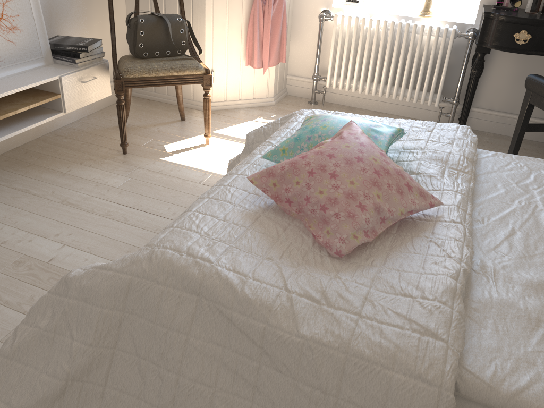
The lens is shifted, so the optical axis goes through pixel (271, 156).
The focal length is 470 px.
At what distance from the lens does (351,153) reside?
119 cm

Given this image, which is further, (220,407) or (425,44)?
(425,44)

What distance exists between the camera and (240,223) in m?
1.16

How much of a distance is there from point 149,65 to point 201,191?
29.5 inches

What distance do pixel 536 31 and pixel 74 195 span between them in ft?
8.31

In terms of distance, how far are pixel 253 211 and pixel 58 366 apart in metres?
0.55

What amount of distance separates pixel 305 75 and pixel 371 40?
590 mm

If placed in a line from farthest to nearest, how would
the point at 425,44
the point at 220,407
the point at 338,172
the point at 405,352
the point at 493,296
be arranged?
the point at 425,44, the point at 338,172, the point at 493,296, the point at 220,407, the point at 405,352

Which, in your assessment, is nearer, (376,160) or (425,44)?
(376,160)

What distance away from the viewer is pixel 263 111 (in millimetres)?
3310

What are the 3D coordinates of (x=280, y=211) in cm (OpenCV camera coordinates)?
(2, 14, 123)

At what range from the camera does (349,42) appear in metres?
3.24

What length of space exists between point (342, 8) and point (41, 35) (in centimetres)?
195

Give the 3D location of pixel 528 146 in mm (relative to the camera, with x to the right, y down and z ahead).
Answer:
(1676, -68, 3058)

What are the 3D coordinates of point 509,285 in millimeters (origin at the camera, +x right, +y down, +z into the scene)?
(529, 285, 1042)

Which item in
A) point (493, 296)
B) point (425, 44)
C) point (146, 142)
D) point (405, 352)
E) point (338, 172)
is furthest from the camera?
point (425, 44)

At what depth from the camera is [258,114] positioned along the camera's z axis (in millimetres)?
3257

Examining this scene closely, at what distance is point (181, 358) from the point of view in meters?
0.96

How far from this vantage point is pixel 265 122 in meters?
3.12

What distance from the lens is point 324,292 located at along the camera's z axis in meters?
0.94

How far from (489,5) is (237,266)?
2.70m

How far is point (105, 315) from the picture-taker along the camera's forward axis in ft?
3.32
